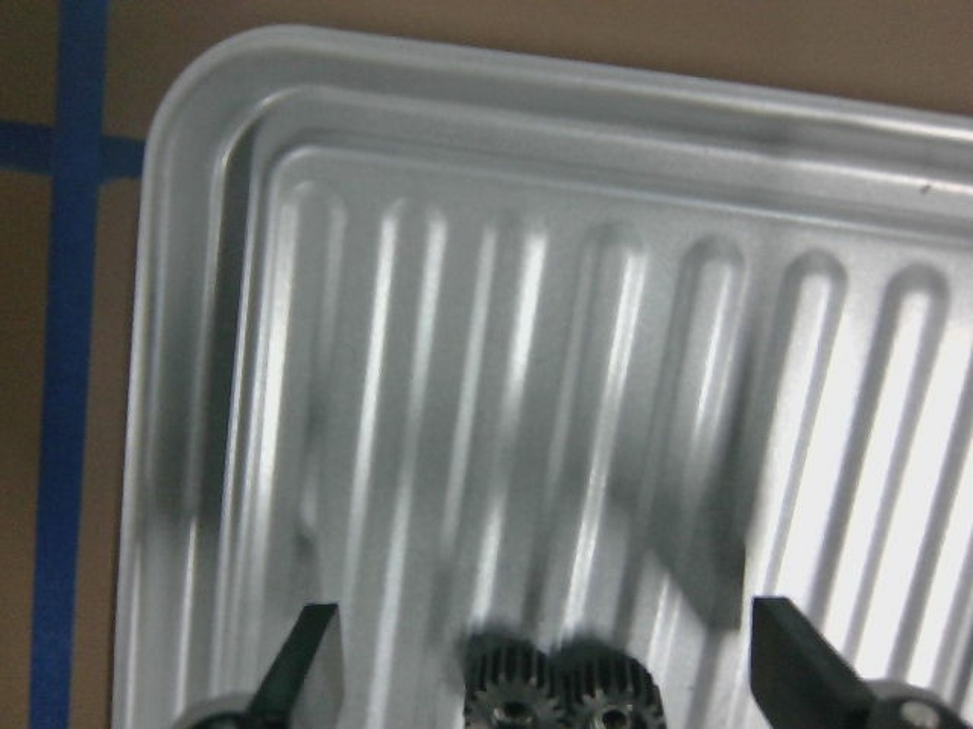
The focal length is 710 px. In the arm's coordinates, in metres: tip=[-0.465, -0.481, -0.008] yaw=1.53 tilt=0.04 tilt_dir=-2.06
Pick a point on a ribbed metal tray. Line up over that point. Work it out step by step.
Ribbed metal tray: at (552, 350)
Where the gripper would land: (541, 618)
Gap right in the image ~ 0.003 m
Gap up in the image ~ 0.062 m
Image right, in the arm's axes = (cos(yaw), sin(yaw)) = (cos(1.53), sin(1.53)) = (0.041, 0.999)
Image up, in the arm's axes = (-sin(yaw), cos(yaw)) = (-0.999, 0.041)
Move = gap right * image right + gap up * image up = 0.003 * (0.041, 0.999) + 0.062 * (-0.999, 0.041) = (-0.062, 0.006) m
New position = tip + move = (-0.465, -0.481) + (-0.062, 0.006) = (-0.527, -0.475) m
Distance to move = sqrt((-0.062)**2 + 0.006**2) = 0.062 m
Lined up before the move (within 0.02 m)? 0.062 >= 0.02, so no
